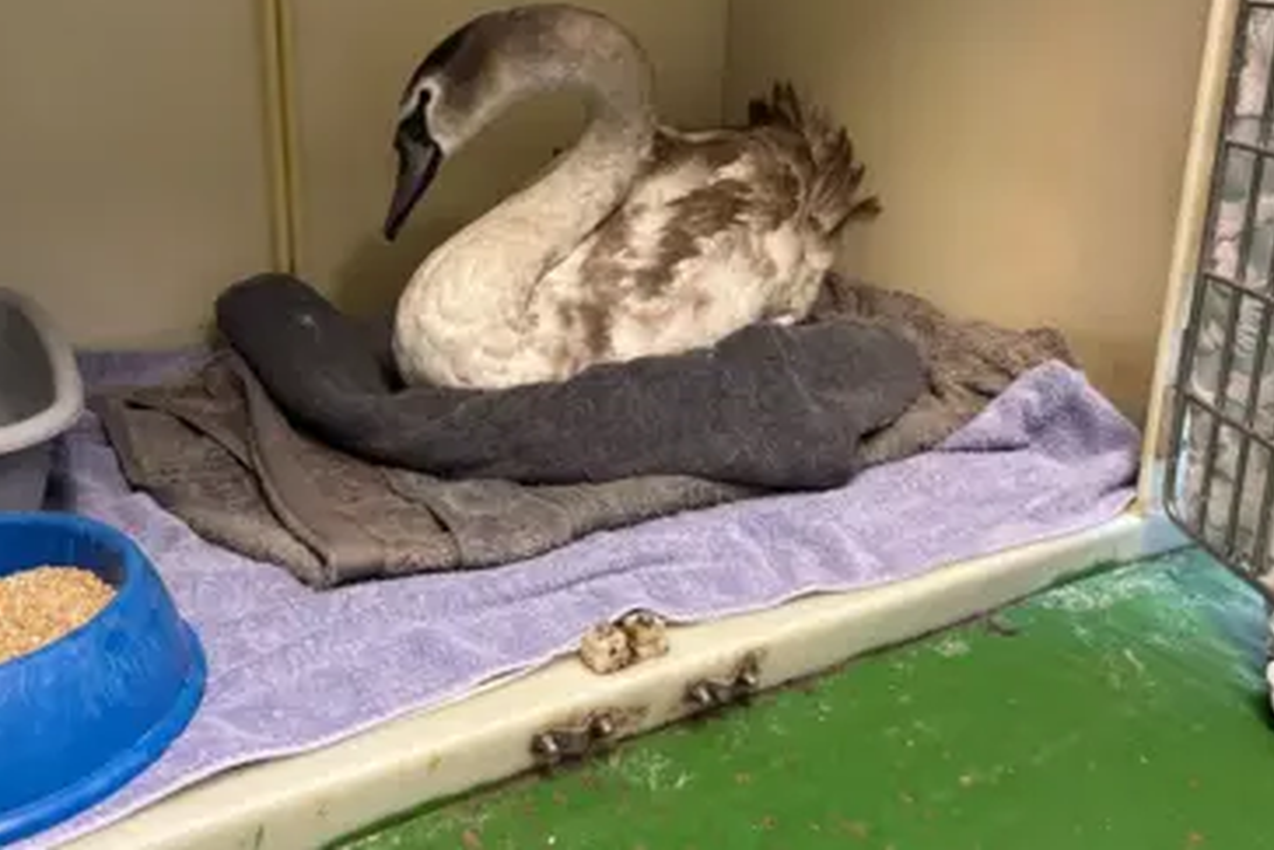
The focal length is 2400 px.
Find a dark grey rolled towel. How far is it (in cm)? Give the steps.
Location: (589, 414)
Edges: (253, 372), (897, 414)
Size in the image = √((897 − 253)² + (414 − 372)²) = 645 px
True size ≈ 53.2 cm
Distance = focal length × true size ÷ size in the image = 2400 × 53.2 ÷ 645 = 198.0 cm
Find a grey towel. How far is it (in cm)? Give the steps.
Location: (488, 515)
Edges: (131, 473), (1062, 355)
Size in the image = √((1062 − 131)² + (473 − 355)²) = 938 px
True size ≈ 76.7 cm
Distance = focal length × true size ÷ size in the image = 2400 × 76.7 ÷ 938 = 196.2 cm
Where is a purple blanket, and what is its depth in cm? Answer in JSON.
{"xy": [582, 578], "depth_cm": 182.9}
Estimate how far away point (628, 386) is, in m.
1.976
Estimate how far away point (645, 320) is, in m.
2.044
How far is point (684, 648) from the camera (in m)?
1.757
